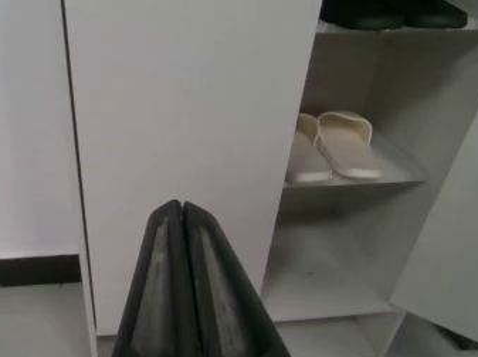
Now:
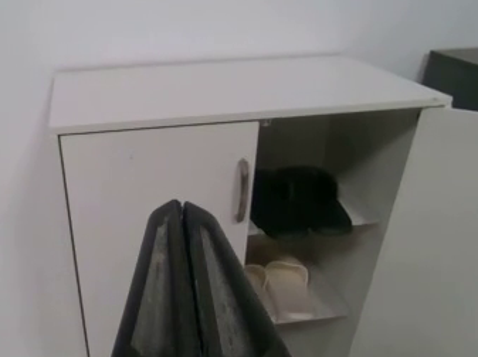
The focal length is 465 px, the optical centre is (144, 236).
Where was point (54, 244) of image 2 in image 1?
[49, 82]
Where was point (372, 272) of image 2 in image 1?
[475, 105]
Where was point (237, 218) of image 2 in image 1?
out of view
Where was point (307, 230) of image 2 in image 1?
[400, 22]
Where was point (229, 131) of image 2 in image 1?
out of view
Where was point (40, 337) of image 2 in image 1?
[30, 216]
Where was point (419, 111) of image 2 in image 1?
out of view
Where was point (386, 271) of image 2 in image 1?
out of view
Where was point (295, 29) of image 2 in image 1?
out of view
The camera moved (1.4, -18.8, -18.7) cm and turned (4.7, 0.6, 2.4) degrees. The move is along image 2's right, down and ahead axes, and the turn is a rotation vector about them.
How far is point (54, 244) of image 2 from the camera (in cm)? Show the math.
Match in image 1: (49, 82)
Lens distortion: small
With the camera's turn undone = (49, 82) rotated by (-4.7, -0.6, -2.4) degrees = (41, 127)
Disparity in y = 127 - 244 = -117 px
Pixels from centre = 127 - 236 = -109 px
Depth = (focal length * move down - pixels from centre * move ahead) / disparity = (465 * (-18.8) - (-109) * (-18.7)) / (-117) = (-8742 - 2038.3) / (-117) = -10780.3 / (-117) = 92.1 cm
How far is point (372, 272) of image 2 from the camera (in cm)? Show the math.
Match in image 1: (475, 105)
Lens distortion: small
With the camera's turn undone = (475, 105) rotated by (-4.7, -0.6, -2.4) degrees = (456, 133)
Disparity in y = 133 - 272 = -139 px
Pixels from centre = 133 - 236 = -103 px
Depth = (focal length * move down - pixels from centre * move ahead) / disparity = (465 * (-18.8) - (-103) * (-18.7)) / (-139) = (-8742 - 1926.1) / (-139) = -10668.1 / (-139) = 76.7 cm
